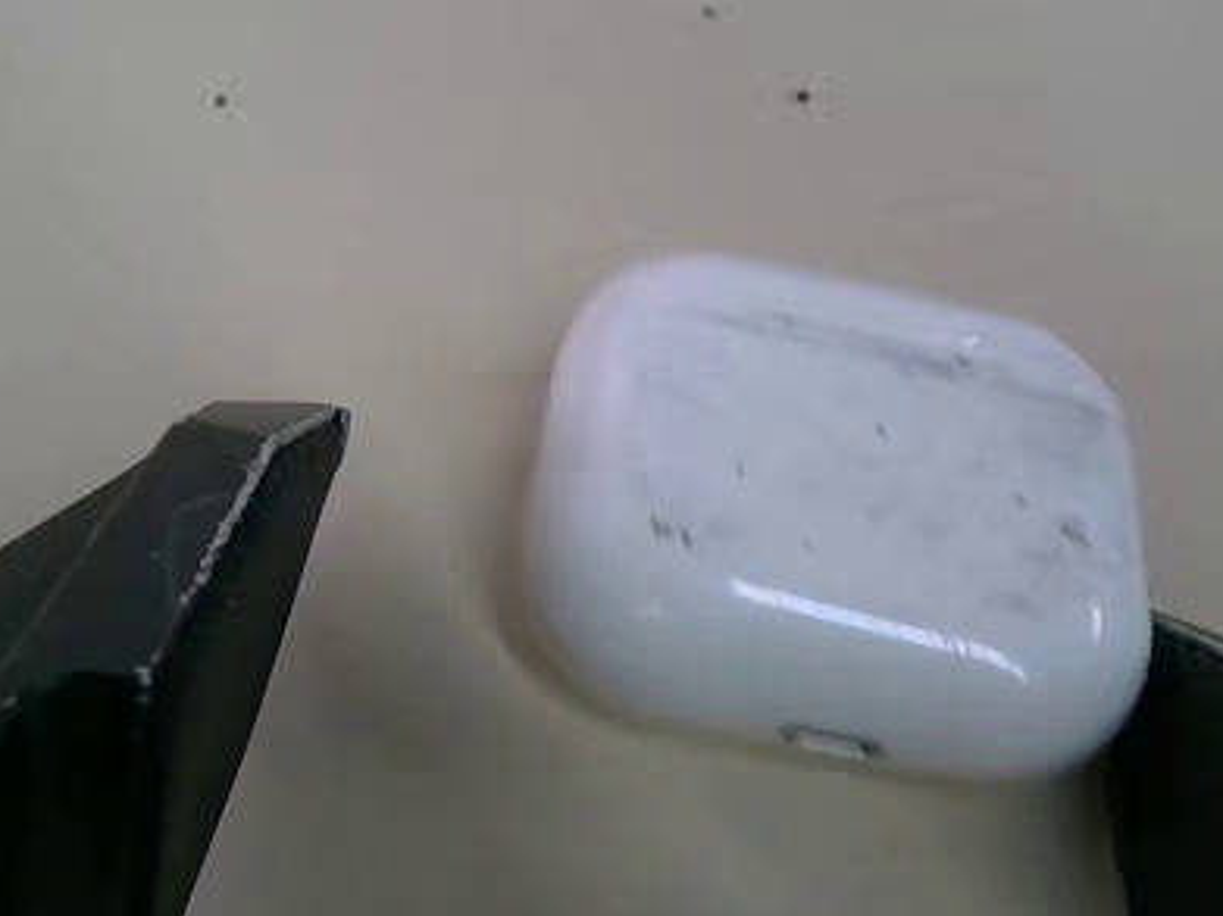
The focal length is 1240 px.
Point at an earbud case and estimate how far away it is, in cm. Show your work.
Pixel: (833, 504)
Opposite edges: (533, 463), (1146, 572)
Apparent span = sqrt((1146 - 533)^2 + (572 - 463)^2) = 623 px
Physical span ≈ 4.6 cm
Depth = focal length * physical span / apparent span = 1240 * 4.6 / 623 = 9.2 cm
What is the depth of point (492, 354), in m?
0.107
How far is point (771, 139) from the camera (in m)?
0.127
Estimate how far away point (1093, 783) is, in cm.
10.0
